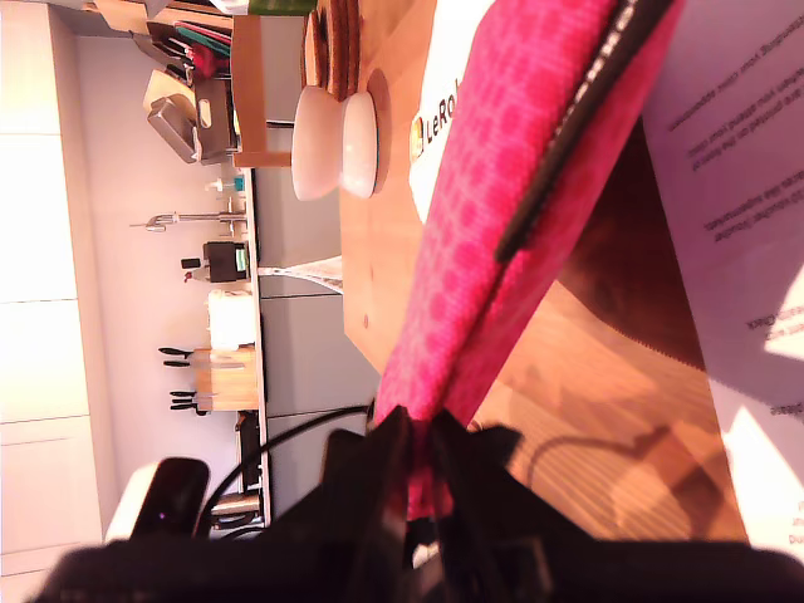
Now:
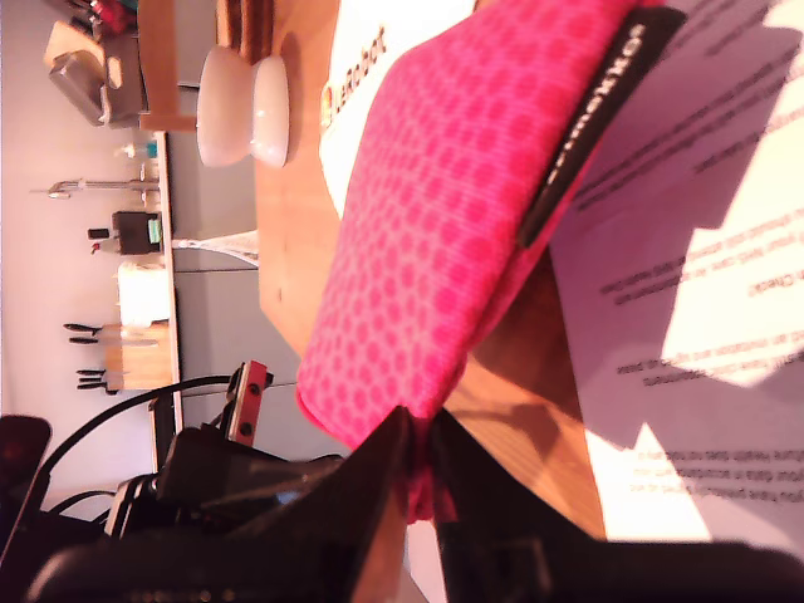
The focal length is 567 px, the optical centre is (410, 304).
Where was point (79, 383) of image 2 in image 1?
[172, 404]
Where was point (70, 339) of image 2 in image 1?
[165, 362]
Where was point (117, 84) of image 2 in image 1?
[207, 124]
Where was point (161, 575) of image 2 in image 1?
on the gripper
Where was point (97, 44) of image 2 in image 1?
[189, 88]
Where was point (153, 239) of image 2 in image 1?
[240, 267]
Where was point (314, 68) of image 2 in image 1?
[403, 101]
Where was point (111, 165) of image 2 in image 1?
[202, 199]
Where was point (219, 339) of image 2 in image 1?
[300, 362]
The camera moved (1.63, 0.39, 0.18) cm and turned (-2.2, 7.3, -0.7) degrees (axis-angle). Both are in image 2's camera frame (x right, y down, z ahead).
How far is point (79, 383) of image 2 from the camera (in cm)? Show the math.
Match in image 1: (172, 404)
Lens distortion: small
Without the rotation = (172, 404) rotated by (2.2, -7.3, 0.7) degrees = (82, 384)
Shift in x = 82 − 79 = 3 px, too small to triangulate
Depth by eye ≈ 281.1 cm
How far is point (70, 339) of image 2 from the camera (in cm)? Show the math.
Match in image 1: (165, 362)
Lens distortion: small
Without the rotation = (165, 362) rotated by (2.2, -7.3, 0.7) degrees = (74, 340)
Shift in x = 74 − 70 = 4 px, too small to triangulate
Depth by eye ≈ 276.4 cm
